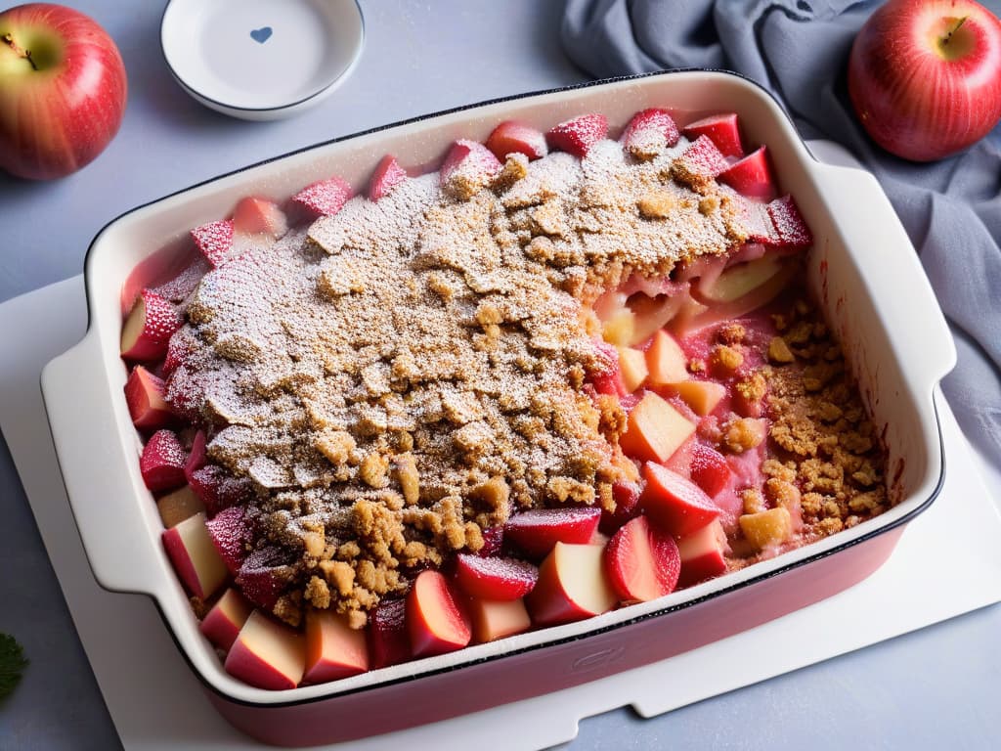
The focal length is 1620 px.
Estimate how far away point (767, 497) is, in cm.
69.3
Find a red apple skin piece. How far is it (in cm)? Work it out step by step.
Position in the image: (550, 529)
Edges: (504, 538), (600, 517)
Apparent size = √((600 - 504)² + (538 - 517)²) = 98 px
Physical size ≈ 3.9 cm
Depth = focal length · physical size / apparent size = 1620 · 3.9 / 98 = 64.5 cm
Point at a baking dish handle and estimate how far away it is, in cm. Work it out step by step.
Position in the image: (100, 472)
Edges: (66, 352), (136, 591)
Apparent size = √((136 - 66)² + (591 - 352)²) = 249 px
Physical size ≈ 9.9 cm
Depth = focal length · physical size / apparent size = 1620 · 9.9 / 249 = 64.4 cm
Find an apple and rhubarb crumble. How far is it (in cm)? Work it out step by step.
Position in the image: (495, 398)
Edges: (147, 475), (819, 320)
Apparent size = √((819 - 147)² + (475 - 320)²) = 690 px
Physical size ≈ 29.0 cm
Depth = focal length · physical size / apparent size = 1620 · 29.0 / 690 = 68.1 cm
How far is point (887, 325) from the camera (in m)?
0.679
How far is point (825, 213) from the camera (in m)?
0.706
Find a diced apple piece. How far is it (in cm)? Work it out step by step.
Position in the image: (571, 586)
Edges: (533, 621), (603, 555)
Apparent size = √((603 - 533)² + (621 - 555)²) = 96 px
Physical size ≈ 3.8 cm
Depth = focal length · physical size / apparent size = 1620 · 3.8 / 96 = 64.1 cm
